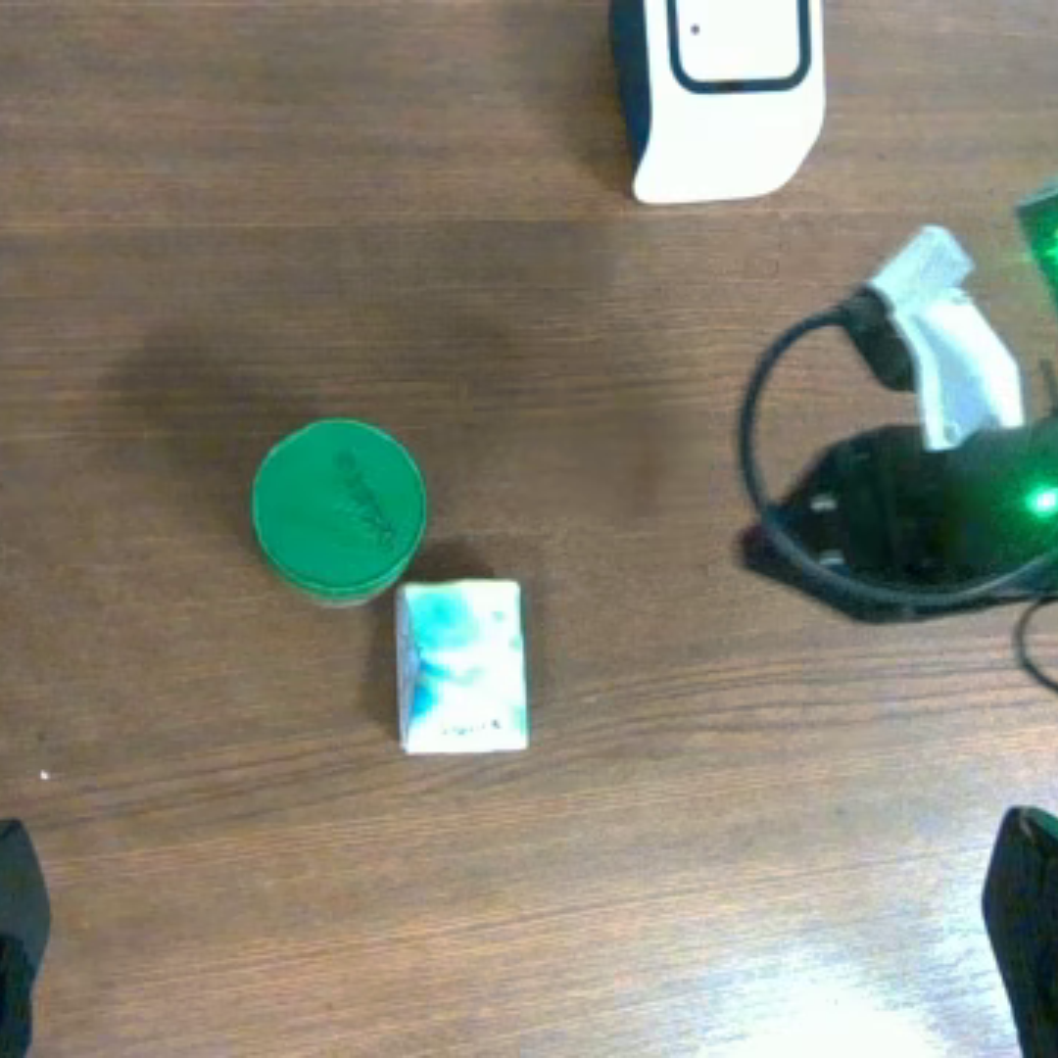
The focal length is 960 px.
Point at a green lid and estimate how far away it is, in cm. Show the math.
Pixel: (339, 501)
Edges: (339, 421), (339, 601)
Span in the image = 601 − 421 = 180 px
Real span ≈ 6.9 cm
Depth = focal length × real span / span in the image = 960 × 6.9 / 180 = 36.8 cm
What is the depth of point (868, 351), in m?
0.351
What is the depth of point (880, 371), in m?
0.350
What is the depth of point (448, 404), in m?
0.463
